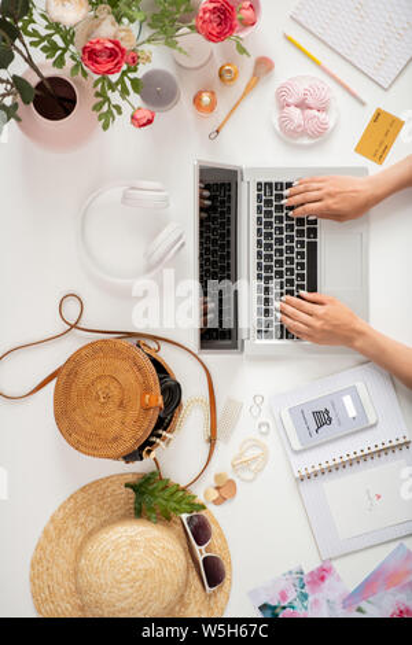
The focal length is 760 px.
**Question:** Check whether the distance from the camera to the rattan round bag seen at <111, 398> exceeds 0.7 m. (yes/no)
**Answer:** Yes

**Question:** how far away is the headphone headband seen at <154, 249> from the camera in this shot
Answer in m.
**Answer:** 1.33

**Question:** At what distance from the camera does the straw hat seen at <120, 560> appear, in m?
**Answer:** 1.25

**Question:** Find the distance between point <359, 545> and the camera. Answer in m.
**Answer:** 1.38

